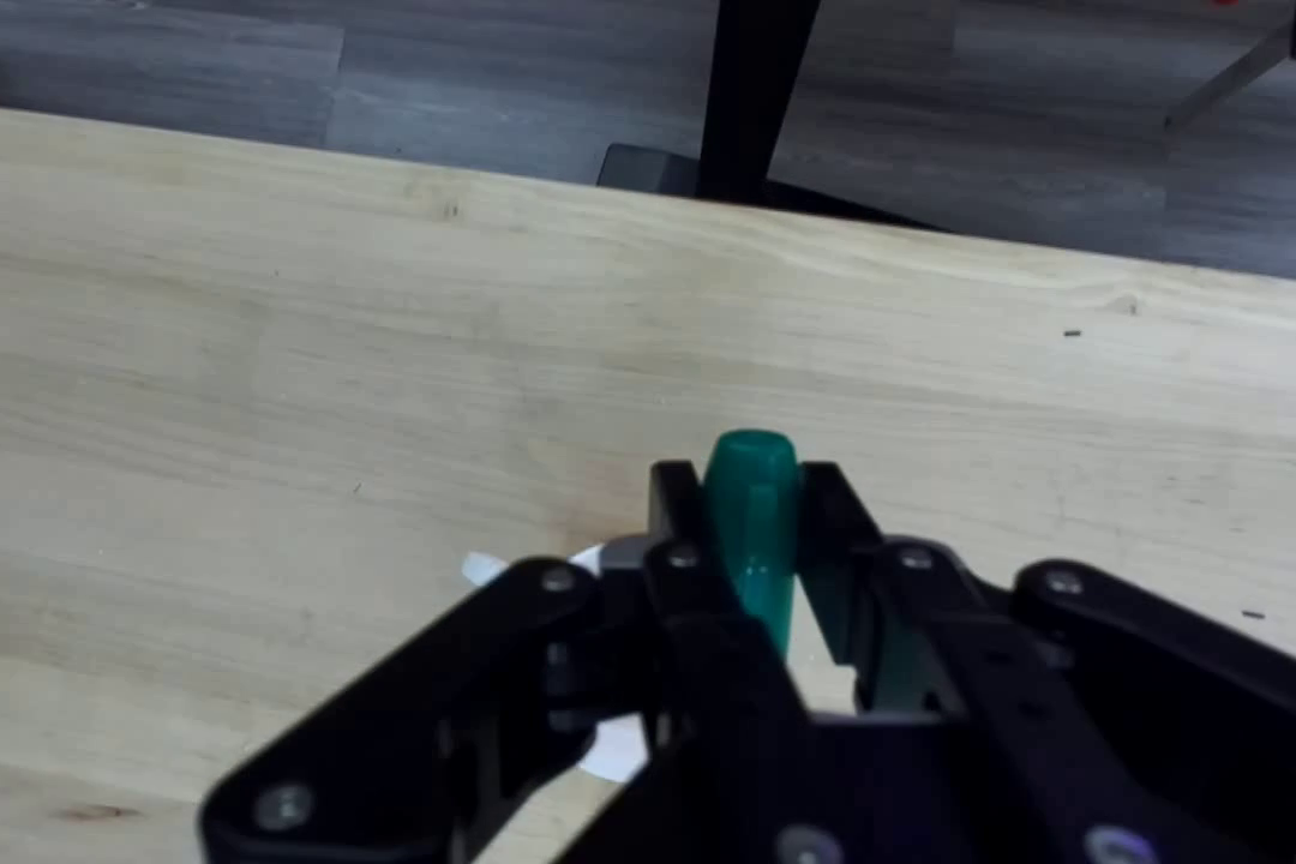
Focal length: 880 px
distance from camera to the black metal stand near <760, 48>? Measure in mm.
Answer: 724
